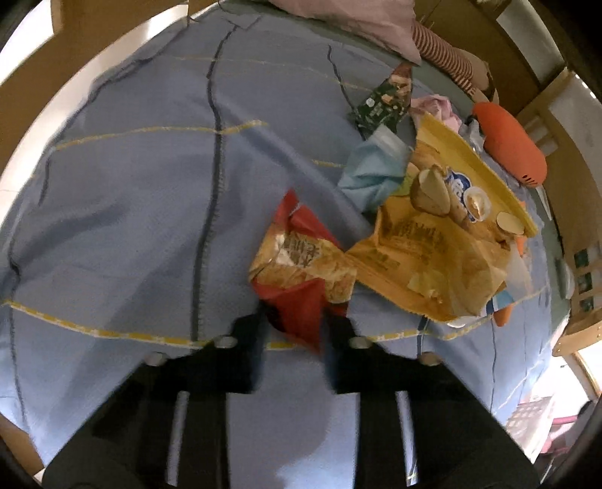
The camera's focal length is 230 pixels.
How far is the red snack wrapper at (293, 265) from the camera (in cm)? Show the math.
Actual size ≈ 5.3 cm
Edge pixels: (261, 242), (346, 304)
Size in pixels = √((346 - 261)² + (304 - 242)²) = 105 px
Depth = focal length · actual size / size in pixels = 230 · 5.3 / 105 = 11.6 cm
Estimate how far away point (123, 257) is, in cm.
11.3
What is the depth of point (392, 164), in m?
0.133
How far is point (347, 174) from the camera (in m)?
0.153
